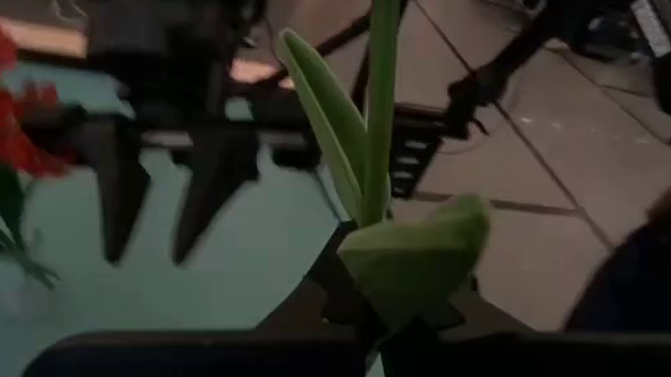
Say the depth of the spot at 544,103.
374.6 centimetres.
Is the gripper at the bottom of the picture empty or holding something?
Holding something
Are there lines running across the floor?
Yes, dark lines run between the floor tiles.
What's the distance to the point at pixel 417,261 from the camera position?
6.9 centimetres.
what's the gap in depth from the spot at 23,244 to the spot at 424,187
191.1 centimetres.
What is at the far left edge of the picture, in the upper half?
Red flowers
